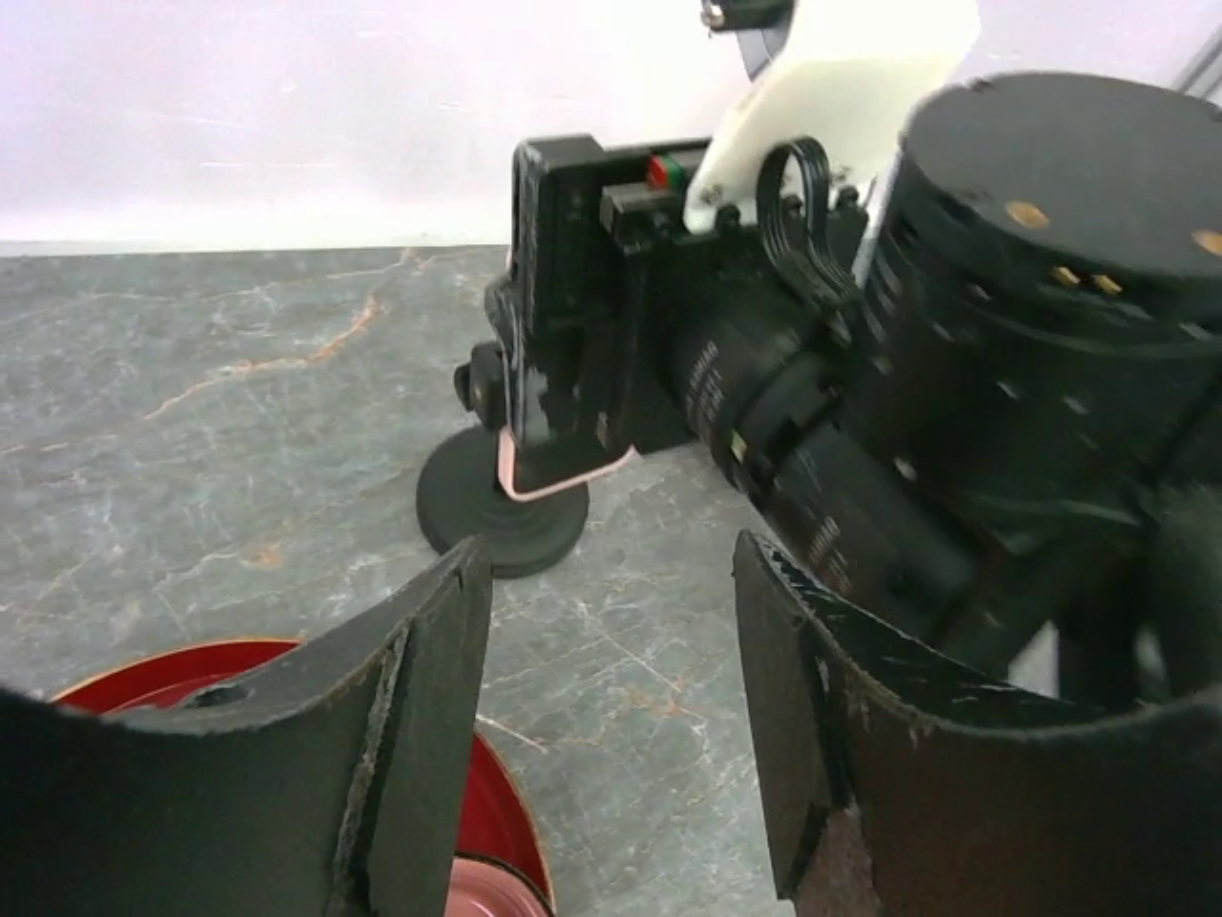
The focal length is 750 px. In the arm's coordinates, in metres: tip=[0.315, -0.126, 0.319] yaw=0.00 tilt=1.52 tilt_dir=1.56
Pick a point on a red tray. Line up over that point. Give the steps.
Red tray: at (493, 830)
Where the gripper would land: (506, 834)
Error right in the image: about -0.007 m
Error up in the image: about 0.003 m
Image right, in the arm's axes = (cos(yaw), sin(yaw)) = (cos(0.00), sin(0.00)) = (1.000, 0.000)
Image up, in the arm's axes = (-sin(yaw), cos(yaw)) = (0.000, 1.000)
Move = error right * image right + error up * image up = -0.007 * (1.000, 0.000) + 0.003 * (0.000, 1.000) = (-0.007, 0.003) m
Goal = tip + move = (0.315, -0.126) + (-0.007, 0.003) = (0.308, -0.123) m
Distance to move = sqrt((-0.007)^2 + 0.003^2) = 0.008 m
Lined up before moving (within 0.02 m)? 0.008 < 0.02, so yes
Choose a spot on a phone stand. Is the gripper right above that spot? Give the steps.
Phone stand: at (531, 535)
Where the gripper would land: (506, 834)
Error right in the image: about 0.000 m
Error up in the image: about 0.171 m
Image right, in the arm's axes = (cos(yaw), sin(yaw)) = (cos(0.00), sin(0.00)) = (1.000, 0.000)
Image up, in the arm's axes = (-sin(yaw), cos(yaw)) = (0.000, 1.000)
Move = error right * image right + error up * image up = 0.000 * (1.000, 0.000) + 0.171 * (0.000, 1.000) = (0.000, 0.171) m
Goal = tip + move = (0.315, -0.126) + (0.000, 0.171) = (0.315, 0.045) m
Distance to move = sqrt(0.000^2 + 0.171^2) = 0.171 m
Lined up (within 0.02 m)? 0.171 >= 0.02, so no
